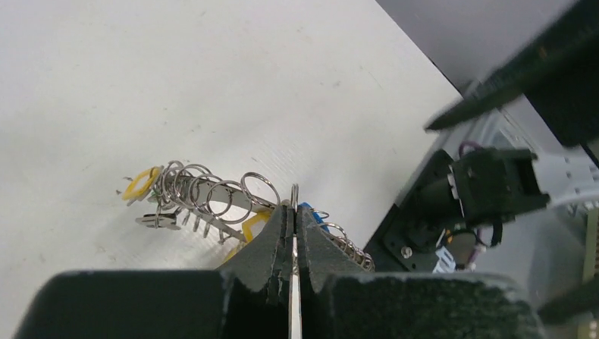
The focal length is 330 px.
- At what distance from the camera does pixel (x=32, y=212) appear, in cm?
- 28.0 cm.
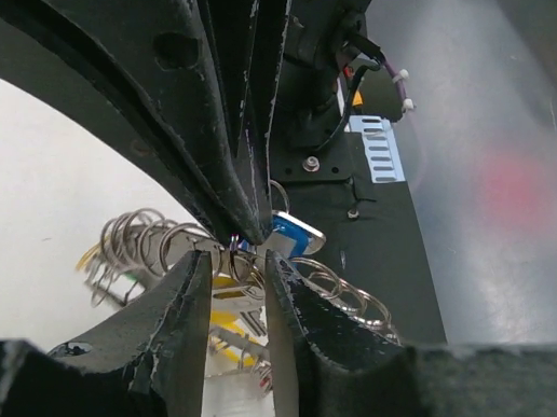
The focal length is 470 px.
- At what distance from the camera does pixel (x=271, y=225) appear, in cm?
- 15.0 cm.
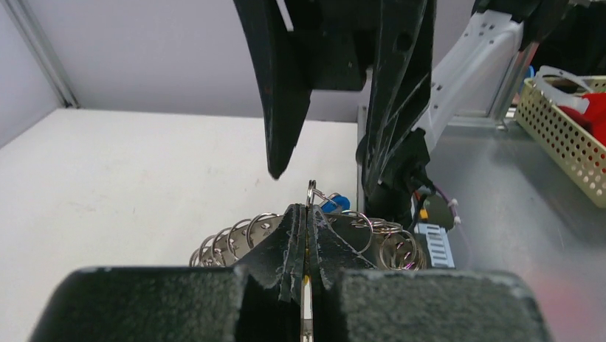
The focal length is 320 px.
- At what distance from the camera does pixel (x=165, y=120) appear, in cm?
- 68.8 cm.
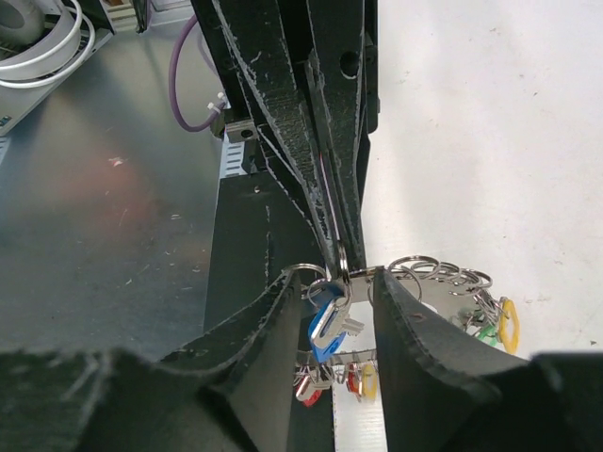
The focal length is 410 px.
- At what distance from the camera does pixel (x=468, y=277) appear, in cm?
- 18.6 cm.
